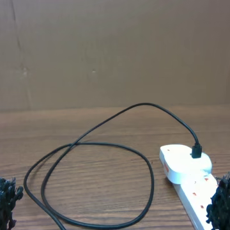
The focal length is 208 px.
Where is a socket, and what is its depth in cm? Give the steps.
Position in the image: (188, 175)
Edges: (176, 191), (214, 177)
Size in pixels = sqrt((214 - 176)**2 + (191 - 177)**2) = 40 px
Actual size ~ 6.3 cm
Depth = focal length * actual size / size in pixels = 208 * 6.3 / 40 = 32.8 cm
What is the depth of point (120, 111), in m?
0.580
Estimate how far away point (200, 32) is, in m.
0.579
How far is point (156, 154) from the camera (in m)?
0.425
